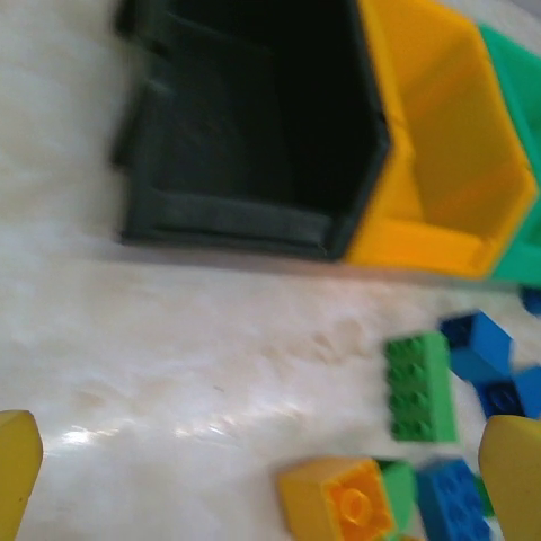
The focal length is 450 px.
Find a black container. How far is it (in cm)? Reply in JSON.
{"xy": [253, 145], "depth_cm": 27.2}
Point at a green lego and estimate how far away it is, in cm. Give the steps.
Location: (417, 377)
Opposite edges: (415, 335), (424, 441)
Apparent span = √((424 - 415)² + (441 - 335)²) = 106 px
Physical span ≈ 6.0 cm
Depth = focal length · physical span / apparent span = 450 · 6.0 / 106 = 25.5 cm
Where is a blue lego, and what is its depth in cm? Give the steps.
Location: (450, 502)
Opposite edges: (420, 512), (478, 495)
Apparent span = √((478 - 420)² + (512 - 495)²) = 60 px
Physical span ≈ 3.6 cm
Depth = focal length · physical span / apparent span = 450 · 3.6 / 60 = 27.0 cm
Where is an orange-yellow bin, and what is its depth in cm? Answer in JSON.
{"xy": [452, 197], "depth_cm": 31.4}
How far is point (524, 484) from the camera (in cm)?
8.0
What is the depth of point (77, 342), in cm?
19.6
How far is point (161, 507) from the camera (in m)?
0.193
